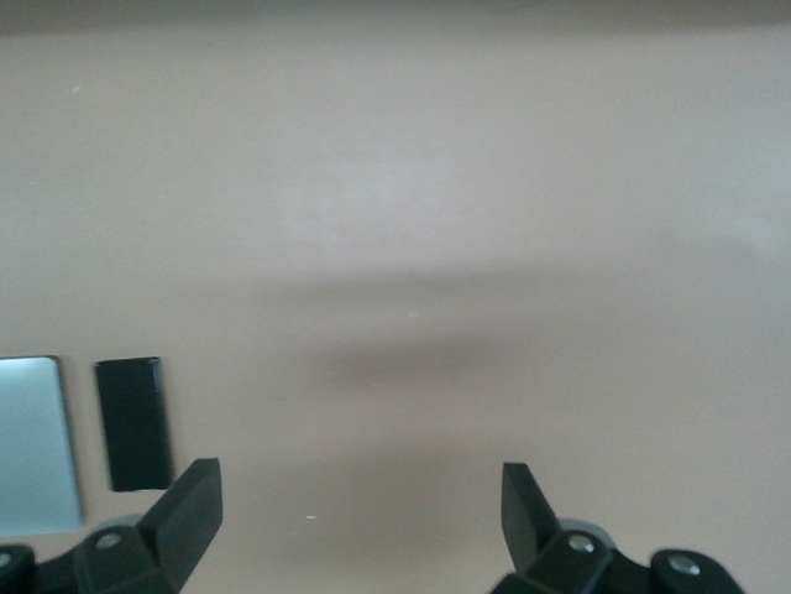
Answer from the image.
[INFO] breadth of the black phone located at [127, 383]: 7.4 centimeters.
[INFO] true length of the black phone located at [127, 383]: 15.8 centimeters.
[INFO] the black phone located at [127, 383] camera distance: 54.6 centimeters.
